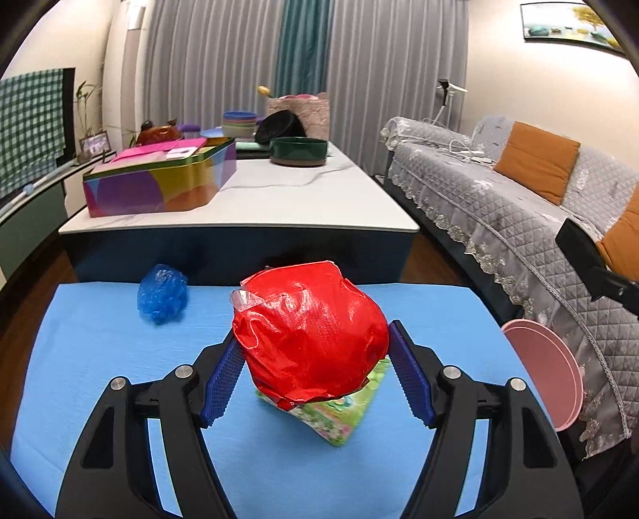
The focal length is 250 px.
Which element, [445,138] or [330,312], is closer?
[330,312]

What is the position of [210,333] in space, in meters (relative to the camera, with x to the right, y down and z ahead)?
(-0.129, 0.086, 0.262)

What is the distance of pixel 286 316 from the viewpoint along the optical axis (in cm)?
10.0

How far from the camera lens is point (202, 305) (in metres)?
0.29

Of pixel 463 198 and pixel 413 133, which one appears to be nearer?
pixel 463 198

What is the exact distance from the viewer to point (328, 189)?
409mm

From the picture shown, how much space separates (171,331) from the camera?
0.25 meters

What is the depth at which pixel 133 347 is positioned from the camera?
0.22m

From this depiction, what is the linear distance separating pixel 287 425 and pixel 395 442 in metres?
0.10

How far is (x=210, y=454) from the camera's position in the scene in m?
0.15

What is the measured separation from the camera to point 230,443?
16.2 cm

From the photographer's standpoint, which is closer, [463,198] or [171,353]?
[171,353]

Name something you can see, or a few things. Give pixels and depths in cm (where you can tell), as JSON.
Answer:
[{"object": "crumpled red plastic ball", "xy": [310, 333], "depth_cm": 9.7}, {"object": "white-topped table", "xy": [280, 200], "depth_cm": 35.0}, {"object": "dark green bowl", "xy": [298, 150], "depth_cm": 52.5}, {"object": "blue plastic wad", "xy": [162, 294], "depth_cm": 24.9}, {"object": "blue cloth", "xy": [100, 359]}, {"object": "colourful tin box", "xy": [160, 180], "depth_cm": 26.7}]

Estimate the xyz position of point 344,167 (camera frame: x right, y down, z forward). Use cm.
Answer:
(6.0, -23.4, 58.3)

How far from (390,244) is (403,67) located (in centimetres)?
217.5

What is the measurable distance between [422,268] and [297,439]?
93.2cm

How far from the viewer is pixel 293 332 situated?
97 mm

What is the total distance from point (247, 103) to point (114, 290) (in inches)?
75.24
